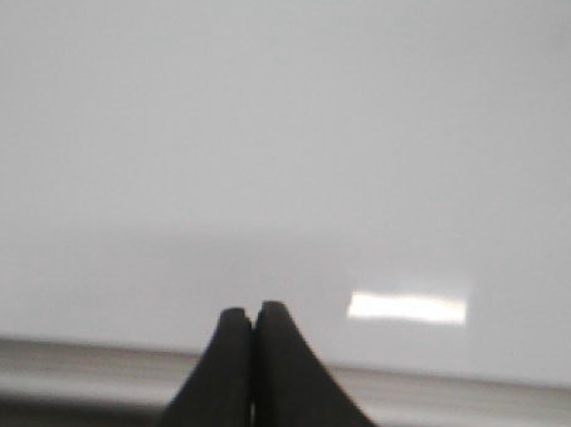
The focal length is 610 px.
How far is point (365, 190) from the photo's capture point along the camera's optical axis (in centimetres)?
22.4

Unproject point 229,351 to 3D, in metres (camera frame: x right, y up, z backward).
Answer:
(-0.009, -0.021, -0.095)

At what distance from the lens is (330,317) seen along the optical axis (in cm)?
21.9

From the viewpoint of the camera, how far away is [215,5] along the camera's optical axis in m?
0.23

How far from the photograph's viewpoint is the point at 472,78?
0.23 metres

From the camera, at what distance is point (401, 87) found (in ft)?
0.74

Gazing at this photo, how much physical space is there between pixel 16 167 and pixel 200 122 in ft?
0.23

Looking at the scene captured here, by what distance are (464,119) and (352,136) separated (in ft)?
0.13

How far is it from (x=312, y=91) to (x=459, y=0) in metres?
0.06

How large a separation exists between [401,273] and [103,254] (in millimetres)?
107

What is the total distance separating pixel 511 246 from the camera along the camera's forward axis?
22.0 cm

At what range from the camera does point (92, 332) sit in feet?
0.72

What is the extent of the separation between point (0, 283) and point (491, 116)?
187 millimetres

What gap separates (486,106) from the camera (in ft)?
0.74

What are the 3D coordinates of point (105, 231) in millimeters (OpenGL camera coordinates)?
(-66, -7, -224)

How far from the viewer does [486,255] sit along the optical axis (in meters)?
0.22

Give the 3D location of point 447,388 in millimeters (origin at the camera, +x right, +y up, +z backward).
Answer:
(53, -57, -209)

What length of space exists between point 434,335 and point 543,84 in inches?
3.83
